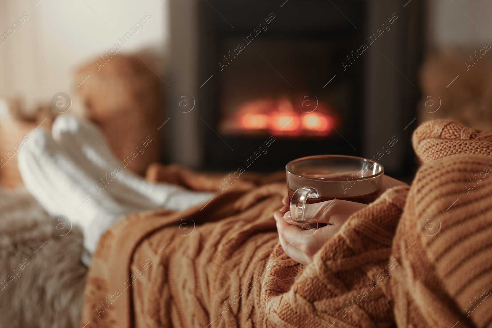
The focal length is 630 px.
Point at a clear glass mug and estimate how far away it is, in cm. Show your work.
Position in the image: (331, 181)
Edges: (287, 187), (382, 173)
Apparent span = √((382 - 287)² + (187 - 173)²) = 96 px
Actual span ≈ 11.2 cm
Depth = focal length × actual span / apparent span = 630 × 11.2 / 96 = 73.5 cm
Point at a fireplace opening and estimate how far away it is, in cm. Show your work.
Position in the image: (281, 89)
Edges: (220, 91), (349, 88)
Apparent span = √((349 - 220)² + (91 - 88)²) = 129 px
Actual span ≈ 42.2 cm
Depth = focal length × actual span / apparent span = 630 × 42.2 / 129 = 206.1 cm
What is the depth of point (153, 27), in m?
2.137
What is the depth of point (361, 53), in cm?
197.7
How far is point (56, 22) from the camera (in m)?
2.265
